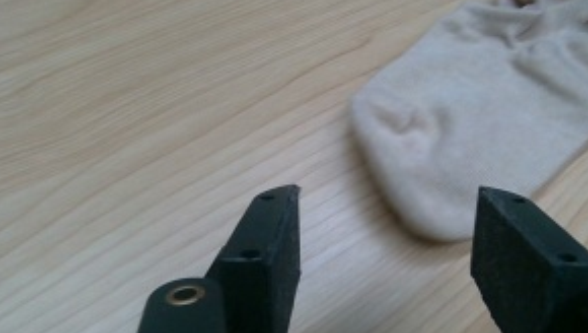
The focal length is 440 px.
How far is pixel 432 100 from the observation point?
0.561 feet

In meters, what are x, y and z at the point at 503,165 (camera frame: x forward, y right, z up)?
(0.154, 0.077, 0.001)

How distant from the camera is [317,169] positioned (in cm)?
16.0

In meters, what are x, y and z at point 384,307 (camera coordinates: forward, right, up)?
(0.128, 0.027, -0.042)

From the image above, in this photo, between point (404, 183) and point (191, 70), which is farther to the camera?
point (191, 70)

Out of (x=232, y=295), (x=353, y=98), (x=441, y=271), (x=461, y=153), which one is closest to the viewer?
(x=232, y=295)

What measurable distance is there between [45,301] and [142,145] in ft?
0.20

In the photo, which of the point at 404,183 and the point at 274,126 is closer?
the point at 404,183

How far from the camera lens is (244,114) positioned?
17.6 cm

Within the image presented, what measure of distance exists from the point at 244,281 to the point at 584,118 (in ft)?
0.53

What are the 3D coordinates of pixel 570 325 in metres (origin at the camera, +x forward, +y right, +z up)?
(0.065, 0.045, -0.026)

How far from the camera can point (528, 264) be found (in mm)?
71

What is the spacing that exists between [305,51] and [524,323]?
0.500ft

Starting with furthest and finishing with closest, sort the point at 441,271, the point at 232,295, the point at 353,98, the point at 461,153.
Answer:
the point at 353,98 > the point at 461,153 > the point at 441,271 > the point at 232,295

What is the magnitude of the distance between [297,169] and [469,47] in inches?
3.88

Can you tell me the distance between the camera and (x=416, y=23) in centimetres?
20.9

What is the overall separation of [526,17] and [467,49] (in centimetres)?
3.6

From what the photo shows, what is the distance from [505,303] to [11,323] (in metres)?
0.13

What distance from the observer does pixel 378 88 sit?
177 millimetres

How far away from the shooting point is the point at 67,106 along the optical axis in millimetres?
182

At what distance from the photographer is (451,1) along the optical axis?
8.63 inches

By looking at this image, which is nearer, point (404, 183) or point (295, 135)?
point (404, 183)

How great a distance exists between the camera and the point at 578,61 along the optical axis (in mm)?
181
